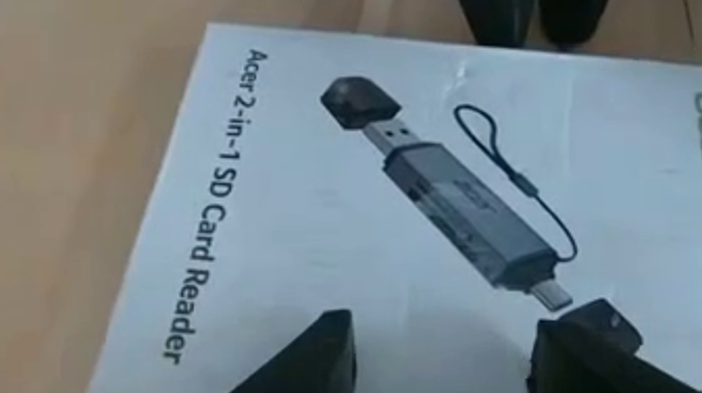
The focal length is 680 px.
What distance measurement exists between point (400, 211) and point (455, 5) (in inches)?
2.70

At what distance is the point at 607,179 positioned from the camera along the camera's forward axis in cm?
11.1

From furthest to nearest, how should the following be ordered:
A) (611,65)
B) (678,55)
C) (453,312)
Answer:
(678,55), (611,65), (453,312)

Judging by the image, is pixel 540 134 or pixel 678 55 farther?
pixel 678 55

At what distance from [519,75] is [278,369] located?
70 millimetres

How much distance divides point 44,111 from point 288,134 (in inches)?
2.36

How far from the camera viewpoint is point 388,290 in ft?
0.340

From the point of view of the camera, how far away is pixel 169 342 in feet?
0.343

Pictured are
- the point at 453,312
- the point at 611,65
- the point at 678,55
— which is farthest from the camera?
the point at 678,55

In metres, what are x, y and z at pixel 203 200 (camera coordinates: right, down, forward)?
(-0.025, 0.001, 0.115)

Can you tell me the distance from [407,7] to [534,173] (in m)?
0.063

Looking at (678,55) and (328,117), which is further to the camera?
(678,55)

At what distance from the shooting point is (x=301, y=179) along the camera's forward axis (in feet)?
0.378

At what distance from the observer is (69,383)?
0.371ft

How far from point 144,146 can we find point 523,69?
76 mm

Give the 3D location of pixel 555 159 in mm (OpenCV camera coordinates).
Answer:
(34, -6, 113)

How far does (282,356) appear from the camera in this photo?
0.288ft

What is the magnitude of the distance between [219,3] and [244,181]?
6.4 cm

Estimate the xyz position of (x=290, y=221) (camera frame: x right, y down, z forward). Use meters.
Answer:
(-0.010, 0.004, 0.111)

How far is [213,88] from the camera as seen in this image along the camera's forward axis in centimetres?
12.8

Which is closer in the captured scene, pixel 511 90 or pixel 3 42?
pixel 511 90

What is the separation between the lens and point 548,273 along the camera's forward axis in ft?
0.337

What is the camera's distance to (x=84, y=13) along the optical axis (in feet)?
0.533
